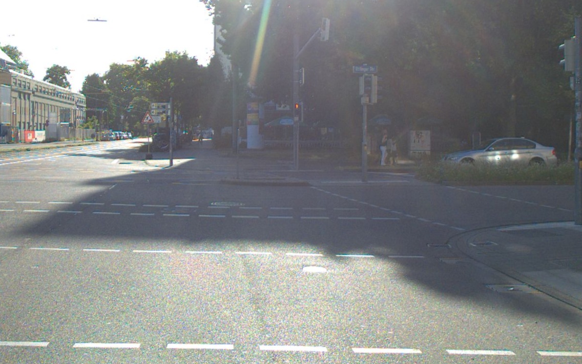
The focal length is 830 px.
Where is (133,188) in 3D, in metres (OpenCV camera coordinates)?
(-4.32, 0.19, 22.50)

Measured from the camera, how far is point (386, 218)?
1634 centimetres

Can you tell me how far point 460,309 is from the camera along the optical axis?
7.93 meters

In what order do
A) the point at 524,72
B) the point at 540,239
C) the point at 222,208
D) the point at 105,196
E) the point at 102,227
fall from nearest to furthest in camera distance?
1. the point at 540,239
2. the point at 102,227
3. the point at 222,208
4. the point at 105,196
5. the point at 524,72

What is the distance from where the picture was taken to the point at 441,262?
11.0 meters

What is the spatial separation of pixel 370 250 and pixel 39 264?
15.3 feet

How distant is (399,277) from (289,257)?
1.82 metres

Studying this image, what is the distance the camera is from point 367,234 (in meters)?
14.0

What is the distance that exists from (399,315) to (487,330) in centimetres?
87

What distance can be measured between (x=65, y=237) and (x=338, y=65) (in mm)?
32800

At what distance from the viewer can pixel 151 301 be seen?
25.8 ft

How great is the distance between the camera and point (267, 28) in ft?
164

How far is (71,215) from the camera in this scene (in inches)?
606

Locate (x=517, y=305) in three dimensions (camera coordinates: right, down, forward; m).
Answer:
(2.20, 1.14, 8.32)

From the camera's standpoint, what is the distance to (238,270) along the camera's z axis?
9869 mm

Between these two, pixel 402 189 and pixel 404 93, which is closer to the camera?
pixel 402 189

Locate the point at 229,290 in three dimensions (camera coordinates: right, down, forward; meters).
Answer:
(-0.63, 1.06, 8.51)

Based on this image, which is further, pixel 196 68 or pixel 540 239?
pixel 196 68

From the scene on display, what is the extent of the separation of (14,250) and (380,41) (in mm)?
34566

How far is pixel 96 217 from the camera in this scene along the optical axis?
15301mm

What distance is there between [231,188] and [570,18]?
25.4 meters

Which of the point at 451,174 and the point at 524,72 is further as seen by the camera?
the point at 524,72

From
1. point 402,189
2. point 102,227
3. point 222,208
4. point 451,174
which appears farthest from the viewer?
point 451,174
